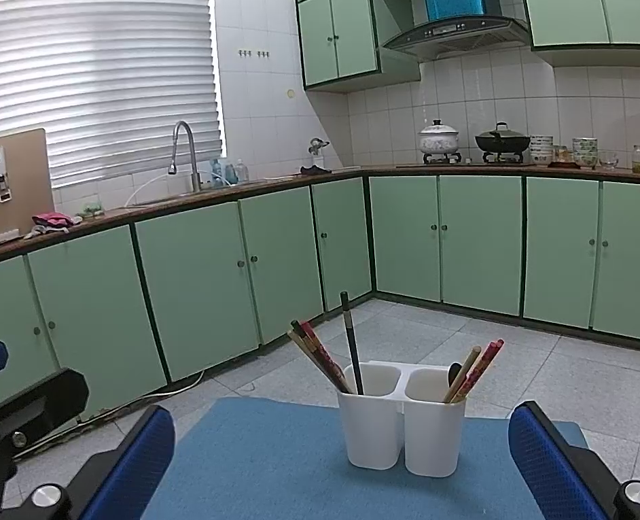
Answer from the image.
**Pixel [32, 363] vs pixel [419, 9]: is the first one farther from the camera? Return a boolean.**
False

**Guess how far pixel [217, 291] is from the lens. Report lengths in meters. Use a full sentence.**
From the viewpoint of this photo, pixel [217, 291] is 1.74 meters away.

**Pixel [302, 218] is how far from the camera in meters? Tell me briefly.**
Pixel [302, 218] has a depth from the camera of 2.06 meters.

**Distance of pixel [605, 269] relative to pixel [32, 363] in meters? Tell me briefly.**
The distance of pixel [32, 363] from pixel [605, 269] is about 2.32 meters.

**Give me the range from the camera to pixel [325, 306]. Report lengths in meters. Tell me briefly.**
The distance between the lens and pixel [325, 306] is 2.22 meters.

